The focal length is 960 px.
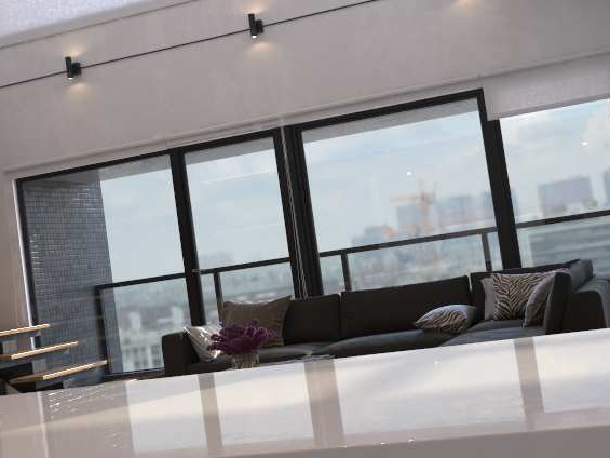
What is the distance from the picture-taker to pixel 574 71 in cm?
682

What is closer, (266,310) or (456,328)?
(456,328)

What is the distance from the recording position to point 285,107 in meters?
7.63

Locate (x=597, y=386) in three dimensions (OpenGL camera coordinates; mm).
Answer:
(313, -168, -1015)

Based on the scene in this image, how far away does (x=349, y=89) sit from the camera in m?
7.44

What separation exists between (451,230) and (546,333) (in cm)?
252

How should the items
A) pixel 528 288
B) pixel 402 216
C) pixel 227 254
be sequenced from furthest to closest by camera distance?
pixel 227 254 > pixel 402 216 > pixel 528 288

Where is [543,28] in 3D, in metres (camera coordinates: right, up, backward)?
(1.75, 1.47, -6.91)

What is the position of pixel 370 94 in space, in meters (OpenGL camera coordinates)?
(0.51, 1.04, -7.37)

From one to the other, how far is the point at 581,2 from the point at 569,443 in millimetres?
6505

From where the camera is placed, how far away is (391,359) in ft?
5.27

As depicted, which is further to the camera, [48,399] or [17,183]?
[17,183]

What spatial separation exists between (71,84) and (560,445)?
795 cm

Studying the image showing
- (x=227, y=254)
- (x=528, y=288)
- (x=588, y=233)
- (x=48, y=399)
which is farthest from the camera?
(x=227, y=254)

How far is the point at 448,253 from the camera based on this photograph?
23.8 ft

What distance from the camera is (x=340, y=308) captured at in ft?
23.0

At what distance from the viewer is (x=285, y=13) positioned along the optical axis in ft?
25.0

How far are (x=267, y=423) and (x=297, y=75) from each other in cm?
665

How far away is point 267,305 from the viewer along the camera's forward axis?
703cm

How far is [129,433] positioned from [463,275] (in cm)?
566

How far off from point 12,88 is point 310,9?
2.85 meters

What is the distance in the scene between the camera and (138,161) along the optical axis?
8172 millimetres

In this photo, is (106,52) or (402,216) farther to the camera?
(106,52)
